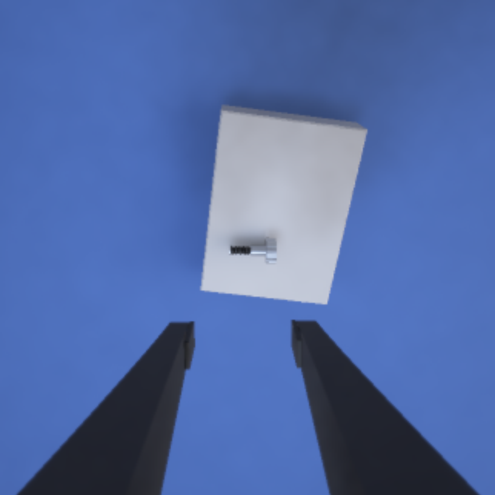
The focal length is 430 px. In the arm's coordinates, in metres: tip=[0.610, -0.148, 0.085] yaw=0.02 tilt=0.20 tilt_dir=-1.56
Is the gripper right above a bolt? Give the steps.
Bolt: at (259, 251)
Going straight down, the gripper lands at: (242, 255)
Gap right in the picture ≈ 0.008 m
Gap up in the picture ≈ 0.006 m
Picture right, in the arm's axes = (cos(yaw), sin(yaw)) = (cos(0.02), sin(0.02)) = (1.000, 0.020)
Picture up, in the arm's axes = (-sin(yaw), cos(yaw)) = (-0.020, 1.000)
Move = gap right × picture right + gap up × picture up = 0.008 × (1.000, 0.020) + 0.006 × (-0.020, 1.000) = (0.008, 0.006) m
Goal = tip + move = (0.610, -0.148) + (0.008, 0.006) = (0.618, -0.142) m
Length of the move = √(0.008² + 0.006²) = 0.010 m
Lined up (within 0.02 m)? 0.010 < 0.02, so yes
